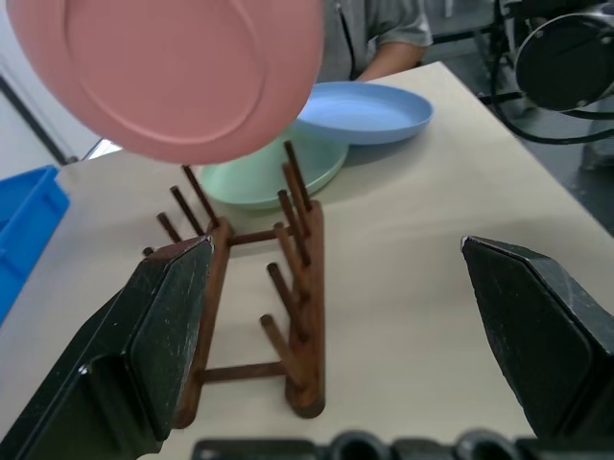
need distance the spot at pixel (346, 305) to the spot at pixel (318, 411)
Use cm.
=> 8.6 centimeters
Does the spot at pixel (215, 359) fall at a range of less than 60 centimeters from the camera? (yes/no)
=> yes
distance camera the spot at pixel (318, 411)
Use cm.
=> 24.1 centimeters
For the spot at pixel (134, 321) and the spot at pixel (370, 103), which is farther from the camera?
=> the spot at pixel (370, 103)
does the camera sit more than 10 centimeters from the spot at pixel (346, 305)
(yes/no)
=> yes
